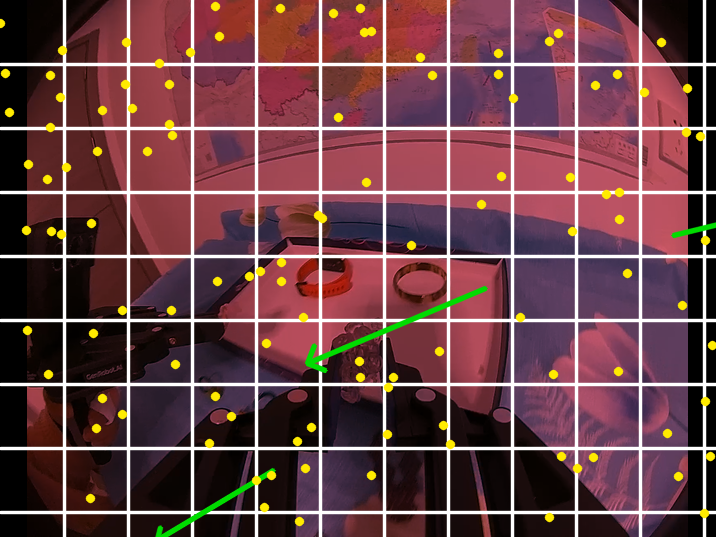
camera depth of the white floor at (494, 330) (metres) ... 0.207
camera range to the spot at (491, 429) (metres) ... 0.062
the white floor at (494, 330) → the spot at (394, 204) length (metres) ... 0.232
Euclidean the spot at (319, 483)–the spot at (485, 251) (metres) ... 0.321
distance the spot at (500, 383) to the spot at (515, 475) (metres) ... 0.116
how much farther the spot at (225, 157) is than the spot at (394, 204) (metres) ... 0.091
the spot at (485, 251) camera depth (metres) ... 0.310
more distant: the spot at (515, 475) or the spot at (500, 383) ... spot at (500, 383)
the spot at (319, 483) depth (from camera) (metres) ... 0.135
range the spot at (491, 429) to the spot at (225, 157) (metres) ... 0.607
